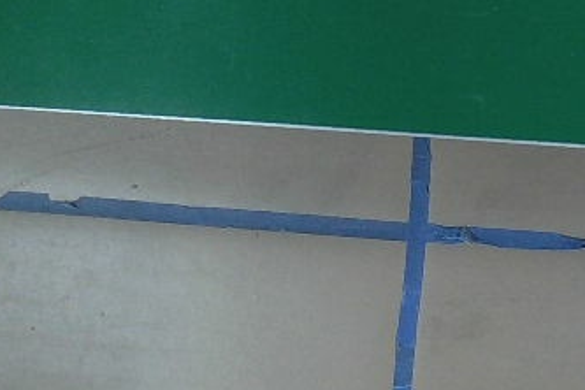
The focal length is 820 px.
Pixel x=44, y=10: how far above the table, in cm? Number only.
7.3

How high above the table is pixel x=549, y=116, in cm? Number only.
7.5

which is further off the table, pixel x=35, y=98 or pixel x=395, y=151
pixel x=35, y=98

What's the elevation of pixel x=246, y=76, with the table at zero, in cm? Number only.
7.4

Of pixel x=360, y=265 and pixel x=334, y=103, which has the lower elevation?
pixel x=360, y=265

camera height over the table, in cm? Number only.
43.0

